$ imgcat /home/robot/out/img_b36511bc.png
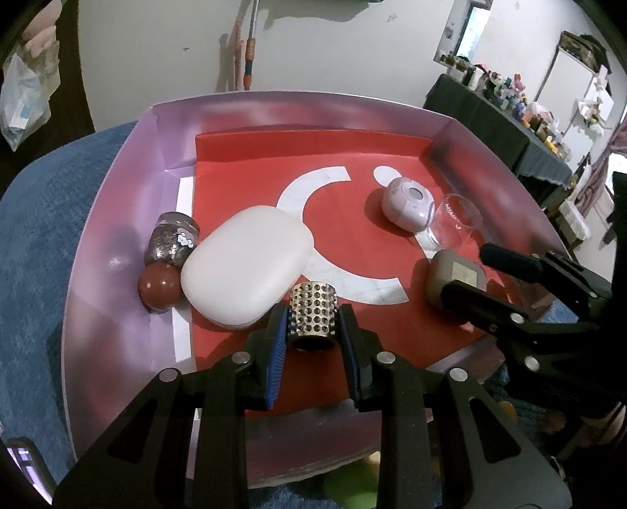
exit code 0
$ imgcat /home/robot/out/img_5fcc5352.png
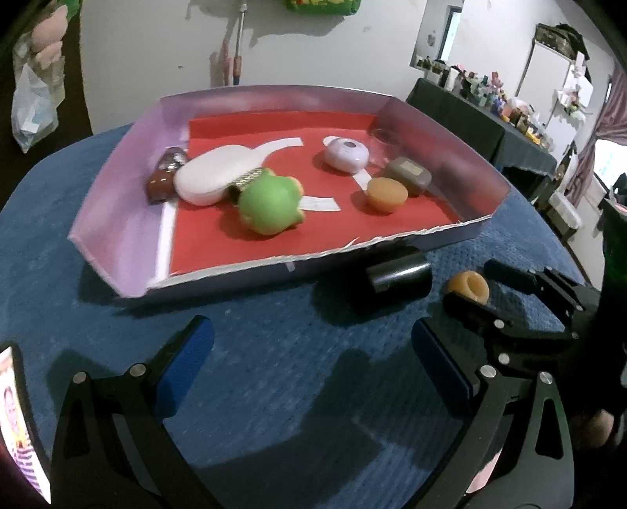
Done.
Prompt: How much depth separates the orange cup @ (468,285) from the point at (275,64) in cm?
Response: 73.3

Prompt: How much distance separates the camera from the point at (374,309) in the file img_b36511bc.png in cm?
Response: 14.3

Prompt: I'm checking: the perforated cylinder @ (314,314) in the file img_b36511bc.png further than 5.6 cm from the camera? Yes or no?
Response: yes

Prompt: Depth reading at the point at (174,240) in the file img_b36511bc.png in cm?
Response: 12.0

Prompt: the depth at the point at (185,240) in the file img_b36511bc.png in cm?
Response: 12.3

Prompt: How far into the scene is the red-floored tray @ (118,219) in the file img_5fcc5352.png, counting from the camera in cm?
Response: 11.6

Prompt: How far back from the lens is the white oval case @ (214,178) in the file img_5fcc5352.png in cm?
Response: 17.1

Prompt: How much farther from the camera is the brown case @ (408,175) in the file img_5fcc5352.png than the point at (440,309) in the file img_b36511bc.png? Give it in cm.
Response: 7.6

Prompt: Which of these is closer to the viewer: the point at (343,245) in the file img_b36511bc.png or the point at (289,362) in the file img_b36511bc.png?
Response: point at (289,362) in the file img_b36511bc.png

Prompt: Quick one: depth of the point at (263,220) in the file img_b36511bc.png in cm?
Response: 13.9

